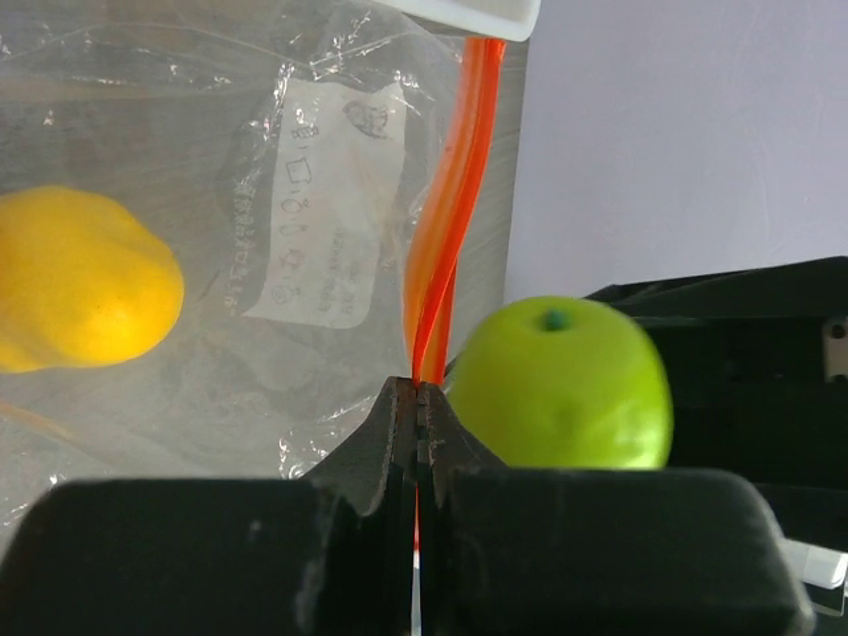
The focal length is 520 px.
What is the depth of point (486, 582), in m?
0.031
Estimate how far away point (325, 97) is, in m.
0.392
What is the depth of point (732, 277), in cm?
20.4
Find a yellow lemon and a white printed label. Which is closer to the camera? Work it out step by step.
Yellow lemon: at (93, 288), depth ≈ 24.6 cm
White printed label: at (339, 151), depth ≈ 42.3 cm
Compare the depths: 24.6 < 42.3
Closer to the camera: yellow lemon
